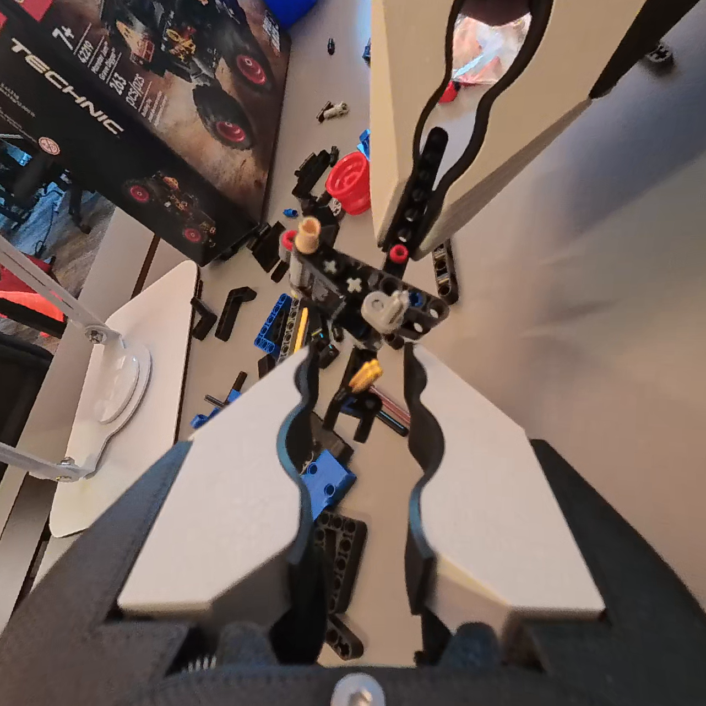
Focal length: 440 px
Please verify whether the lens is less than 6 inches from the surface at x=73, y=303. True or false?
=> False.
Need to know the nearer one: the surface at x=466, y=376 or the surface at x=197, y=397.
=> The surface at x=466, y=376.
what is distance between the surface at x=683, y=214 and the surface at x=197, y=397
=> 11.5 inches.
Please tell me the depth of the surface at x=683, y=214 as seen from the camera.
=> 6.7 inches.
Tell me how far into the scene the surface at x=493, y=179 sits, measured from the camera.
=> 5.3 inches.
Could you estimate how far the surface at x=87, y=403 is from the camera?
=> 16.4 inches.
depth of the surface at x=457, y=561
=> 2.6 inches.
